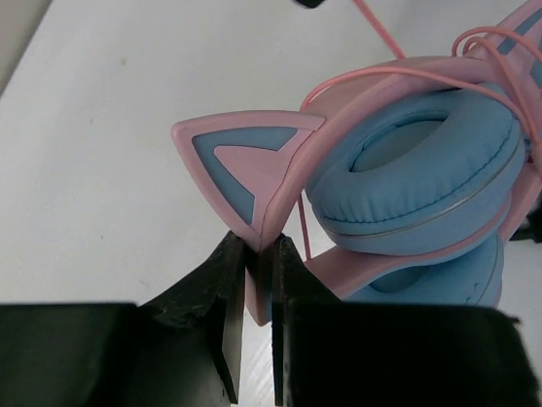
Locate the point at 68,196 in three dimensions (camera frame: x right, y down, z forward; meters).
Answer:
(-0.246, -0.009, 0.464)

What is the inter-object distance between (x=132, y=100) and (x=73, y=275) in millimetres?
219

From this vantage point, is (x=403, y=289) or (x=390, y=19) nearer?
(x=403, y=289)

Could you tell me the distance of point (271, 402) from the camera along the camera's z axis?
1.273 feet

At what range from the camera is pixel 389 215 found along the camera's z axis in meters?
0.137

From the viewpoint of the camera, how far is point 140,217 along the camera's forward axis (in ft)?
1.437

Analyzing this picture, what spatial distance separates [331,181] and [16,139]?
494 mm

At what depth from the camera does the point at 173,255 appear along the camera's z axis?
1.394 ft

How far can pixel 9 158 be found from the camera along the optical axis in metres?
0.490

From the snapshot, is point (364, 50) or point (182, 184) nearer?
point (364, 50)

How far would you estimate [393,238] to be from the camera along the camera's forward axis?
0.458ft

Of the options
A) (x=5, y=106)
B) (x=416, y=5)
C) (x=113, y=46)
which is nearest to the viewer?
(x=416, y=5)

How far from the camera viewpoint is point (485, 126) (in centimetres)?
13.5

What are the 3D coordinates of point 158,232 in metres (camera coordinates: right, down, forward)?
(-0.127, 0.032, 0.431)

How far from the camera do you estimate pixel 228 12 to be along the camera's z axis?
1.387 feet

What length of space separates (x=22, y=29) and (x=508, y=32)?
55.6 cm

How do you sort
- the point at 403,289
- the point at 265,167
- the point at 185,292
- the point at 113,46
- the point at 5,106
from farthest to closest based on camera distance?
the point at 5,106
the point at 113,46
the point at 403,289
the point at 265,167
the point at 185,292

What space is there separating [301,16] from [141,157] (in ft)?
0.773

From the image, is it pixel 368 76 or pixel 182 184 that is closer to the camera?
pixel 368 76

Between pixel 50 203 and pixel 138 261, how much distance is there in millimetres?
143

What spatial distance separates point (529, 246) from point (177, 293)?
0.354 m

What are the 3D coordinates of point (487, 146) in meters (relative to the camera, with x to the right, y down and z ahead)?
(0.077, -0.020, 0.134)

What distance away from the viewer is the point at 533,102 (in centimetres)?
15.2
